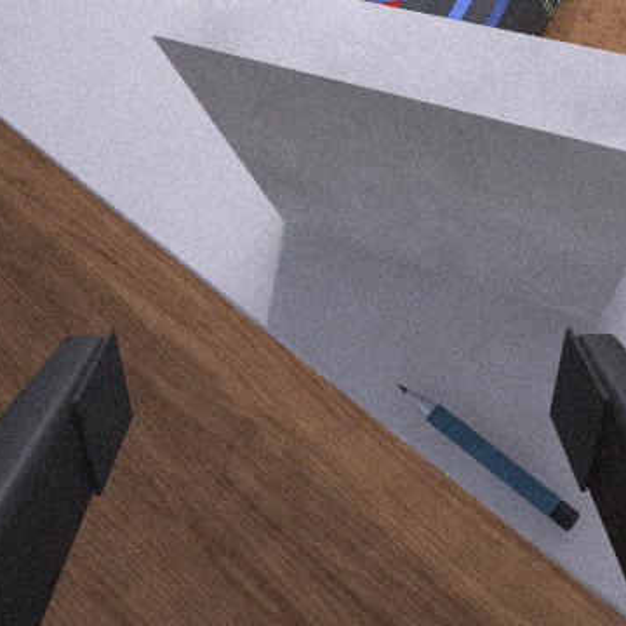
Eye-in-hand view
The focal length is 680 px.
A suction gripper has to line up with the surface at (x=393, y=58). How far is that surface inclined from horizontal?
0 deg.
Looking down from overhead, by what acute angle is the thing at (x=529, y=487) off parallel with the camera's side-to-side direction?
41 deg.
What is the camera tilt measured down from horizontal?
68 deg.
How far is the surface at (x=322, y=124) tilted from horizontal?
90 deg.
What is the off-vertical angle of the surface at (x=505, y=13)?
27 deg.
